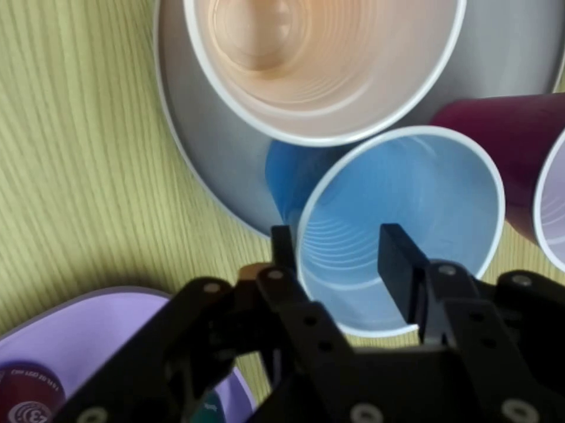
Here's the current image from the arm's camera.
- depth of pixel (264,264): 6 inches
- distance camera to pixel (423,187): 8 inches
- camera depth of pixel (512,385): 3 inches
